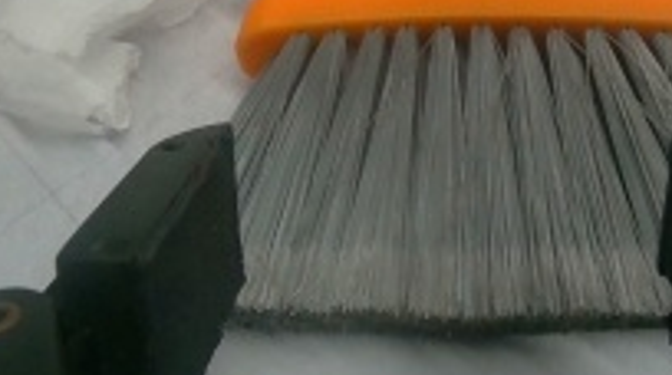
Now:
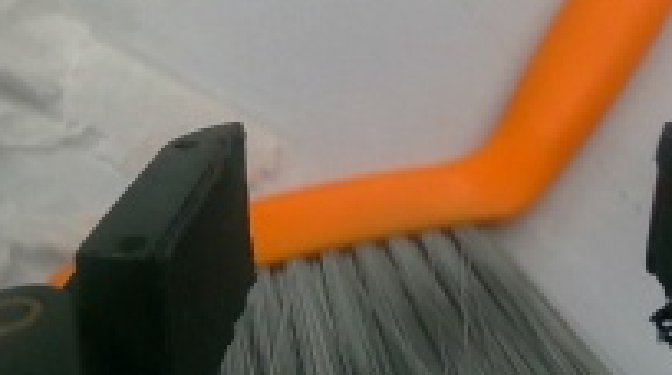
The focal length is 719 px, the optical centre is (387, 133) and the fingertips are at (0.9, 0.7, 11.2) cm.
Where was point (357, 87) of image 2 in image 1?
out of view
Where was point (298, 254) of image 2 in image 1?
[528, 22]
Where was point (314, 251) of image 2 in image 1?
[545, 23]
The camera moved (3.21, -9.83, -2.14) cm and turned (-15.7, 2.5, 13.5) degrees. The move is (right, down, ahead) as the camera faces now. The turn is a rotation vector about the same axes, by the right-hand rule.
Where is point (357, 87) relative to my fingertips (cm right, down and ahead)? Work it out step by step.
Same point in image 1: out of view, so can't triangulate
Depth: about 19.2 cm
Right of the camera = (x - centre x) * depth / focal length = (357 - 387) * 19.2 / 719 = -0.8 cm
Down from the camera = (y - centre y) * depth / focal length = (87 - 133) * 19.2 / 719 = -1.2 cm
Offset = (right, down, depth) - fingertips = (-0.8, -1.2, 19.2) - (0.9, 0.7, 11.2) = (-1.7, -1.9, 8.0) cm
Would the fingertips close on that exact spot? no
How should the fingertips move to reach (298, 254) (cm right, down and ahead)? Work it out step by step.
Same point in image 1: (528, 22)
Lens distortion: small
With the camera's turn undone = (528, 22) rotated by (15.7, -2.5, -13.5) degrees = (450, -221)
Shift in y = -221 - 254 = -475 px
Pixels from centre = -221 - 133 = -354 px
Depth = (focal length * move down - pixels from centre * move ahead) / shift = (719 * (-9.83) - (-354) * (-2.14)) / (-475) = (-7067.77 - 757.56) / (-475) = -7825.33 / (-475) = 16.5 cm
Right of the camera = (x - centre x) * depth / focal length = (298 - 387) * 16.5 / 719 = -2.0 cm
Down from the camera = (y - centre y) * depth / focal length = (254 - 133) * 16.5 / 719 = 2.8 cm
Offset = (right, down, depth) - fingertips = (-2.0, 2.8, 16.5) - (0.9, 0.7, 11.2) = (-2.9, 2.1, 5.3) cm
Would the fingertips close on that exact spot? no
